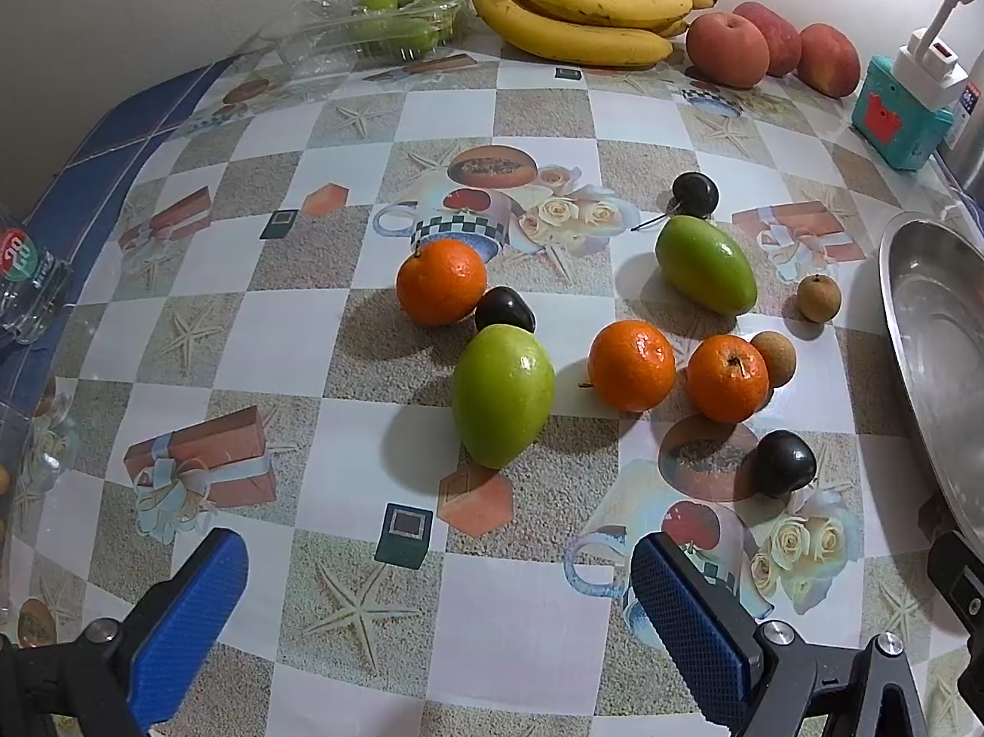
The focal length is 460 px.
If this photo were rotated 180 degrees, which would then sit nearer the bottom edge, the glossy green oval fruit at pixel (504,371) or the mug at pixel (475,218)?

the mug

Is it false that the glossy green oval fruit at pixel (504,371) is closer to the camera than the mug?

no

